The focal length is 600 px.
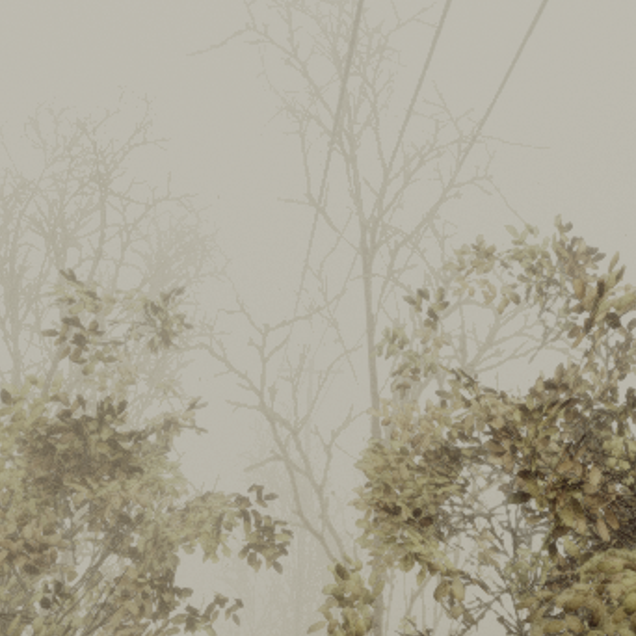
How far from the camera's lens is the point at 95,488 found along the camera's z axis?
4.62 m

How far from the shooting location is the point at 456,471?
148 inches

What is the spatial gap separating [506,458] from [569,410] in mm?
426

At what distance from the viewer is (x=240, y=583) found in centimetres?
2632

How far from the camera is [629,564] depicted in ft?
7.47

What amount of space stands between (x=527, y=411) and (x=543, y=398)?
172 centimetres

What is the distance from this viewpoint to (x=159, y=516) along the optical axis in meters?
5.77

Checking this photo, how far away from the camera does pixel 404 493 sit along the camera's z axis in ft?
12.0

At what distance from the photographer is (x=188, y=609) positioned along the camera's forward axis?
17.3 feet

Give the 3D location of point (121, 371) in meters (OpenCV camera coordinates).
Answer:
(-1.62, 0.41, 5.69)

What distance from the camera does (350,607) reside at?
365 centimetres

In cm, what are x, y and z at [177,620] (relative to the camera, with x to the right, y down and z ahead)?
(-102, 236, 545)

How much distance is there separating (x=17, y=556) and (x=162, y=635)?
133cm

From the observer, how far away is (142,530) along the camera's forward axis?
5.59m

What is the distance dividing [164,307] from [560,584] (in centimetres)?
392

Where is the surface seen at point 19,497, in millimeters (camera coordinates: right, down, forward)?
(-1895, 1138, 4612)
